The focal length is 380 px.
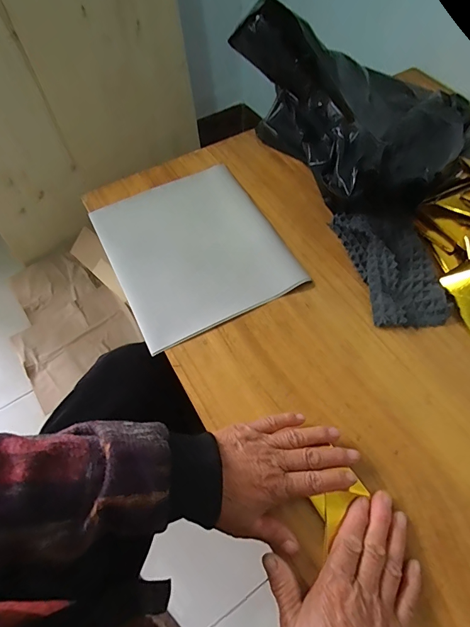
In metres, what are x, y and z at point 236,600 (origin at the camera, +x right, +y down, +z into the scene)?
(0.004, 0.507, 0.689)

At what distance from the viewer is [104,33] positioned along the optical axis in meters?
0.895

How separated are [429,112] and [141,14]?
73.3cm

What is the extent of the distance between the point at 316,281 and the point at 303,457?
0.708ft

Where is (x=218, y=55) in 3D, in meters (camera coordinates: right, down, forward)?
(-0.049, -0.758, 1.107)

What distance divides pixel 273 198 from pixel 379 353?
0.273m

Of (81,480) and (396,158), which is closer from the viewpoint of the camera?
(81,480)

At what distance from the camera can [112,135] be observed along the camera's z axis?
1.080 metres

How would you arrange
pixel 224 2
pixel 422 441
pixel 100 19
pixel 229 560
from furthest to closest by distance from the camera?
1. pixel 224 2
2. pixel 100 19
3. pixel 229 560
4. pixel 422 441

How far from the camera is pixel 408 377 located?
0.410 meters

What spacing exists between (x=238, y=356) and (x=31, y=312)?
2.469 ft

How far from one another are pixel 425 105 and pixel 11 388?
104.8cm

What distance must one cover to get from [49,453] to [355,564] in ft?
0.830

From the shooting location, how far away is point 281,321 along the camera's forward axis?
17.82 inches

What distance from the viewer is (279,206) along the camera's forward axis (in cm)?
54.8

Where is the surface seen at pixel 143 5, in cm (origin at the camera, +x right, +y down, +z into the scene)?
(-20.9, -70.7, 86.4)

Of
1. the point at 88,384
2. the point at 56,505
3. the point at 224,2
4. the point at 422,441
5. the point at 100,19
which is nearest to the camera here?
the point at 56,505

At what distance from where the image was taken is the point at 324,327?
443 mm

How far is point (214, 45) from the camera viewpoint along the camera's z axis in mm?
1080

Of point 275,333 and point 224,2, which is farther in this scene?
point 224,2

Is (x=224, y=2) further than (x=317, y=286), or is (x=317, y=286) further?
(x=224, y=2)

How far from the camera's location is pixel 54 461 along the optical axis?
0.282 metres

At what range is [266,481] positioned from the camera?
32.7cm
